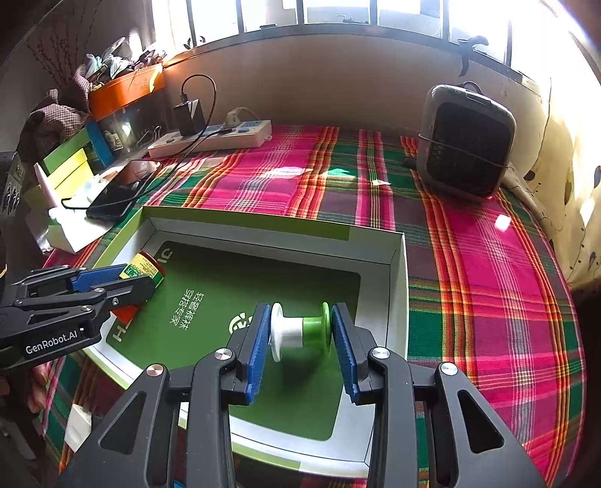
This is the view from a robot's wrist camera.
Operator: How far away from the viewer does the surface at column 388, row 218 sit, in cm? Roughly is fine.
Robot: The surface at column 388, row 218 sits about 21 cm away.
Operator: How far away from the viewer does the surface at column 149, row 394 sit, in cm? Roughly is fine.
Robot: The surface at column 149, row 394 sits about 5 cm away.
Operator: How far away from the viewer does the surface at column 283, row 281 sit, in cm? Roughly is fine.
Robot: The surface at column 283, row 281 sits about 17 cm away.
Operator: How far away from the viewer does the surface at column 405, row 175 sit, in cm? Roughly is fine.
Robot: The surface at column 405, row 175 sits about 27 cm away.
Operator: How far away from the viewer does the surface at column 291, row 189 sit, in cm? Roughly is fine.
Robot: The surface at column 291, row 189 sits about 25 cm away.
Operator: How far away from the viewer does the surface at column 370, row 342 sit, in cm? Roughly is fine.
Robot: The surface at column 370, row 342 sits about 9 cm away.
